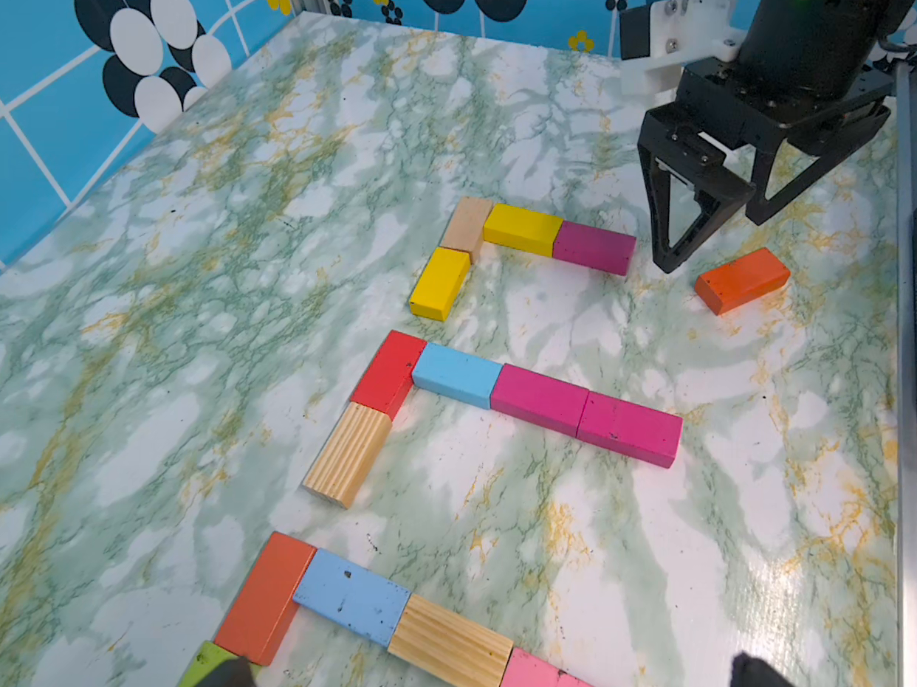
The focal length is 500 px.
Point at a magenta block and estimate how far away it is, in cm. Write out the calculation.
Location: (631, 429)
Edges: (582, 414), (678, 444)
Span in the image = √((678 − 582)² + (444 − 414)²) = 101 px
True span ≈ 5.9 cm
Depth = focal length × true span ÷ span in the image = 500 × 5.9 ÷ 101 = 29.2 cm
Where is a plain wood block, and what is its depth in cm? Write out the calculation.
Location: (454, 648)
Edges: (398, 621), (503, 673)
Span in the image = √((503 − 398)² + (673 − 621)²) = 117 px
True span ≈ 5.9 cm
Depth = focal length × true span ÷ span in the image = 500 × 5.9 ÷ 117 = 25.2 cm
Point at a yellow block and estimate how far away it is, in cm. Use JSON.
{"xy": [439, 285], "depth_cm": 38.0}
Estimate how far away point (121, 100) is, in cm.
52.6
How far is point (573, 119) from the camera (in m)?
0.502
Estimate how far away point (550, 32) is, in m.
0.632
